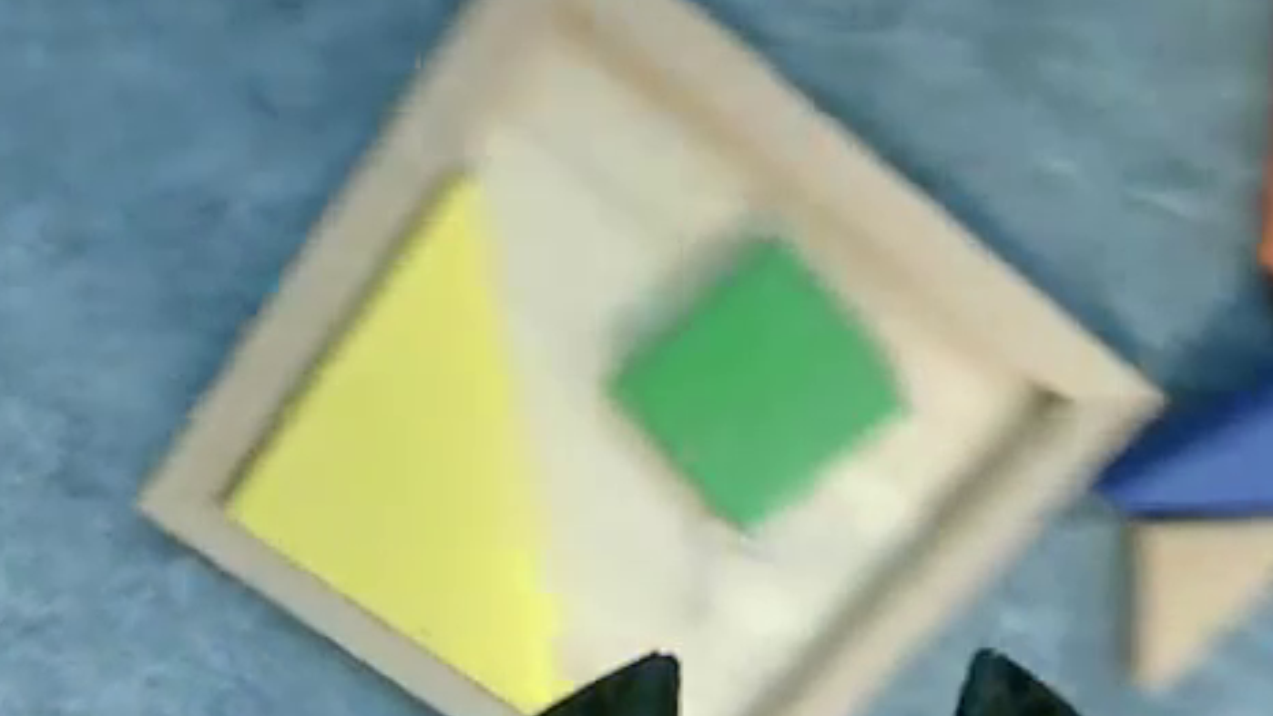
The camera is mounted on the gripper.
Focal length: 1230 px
narrower than 0.6 inches, the green square? Answer yes or no.
No.
Could you estimate how far the yellow triangle at <389, 487> is from the camera in inches?
8.1
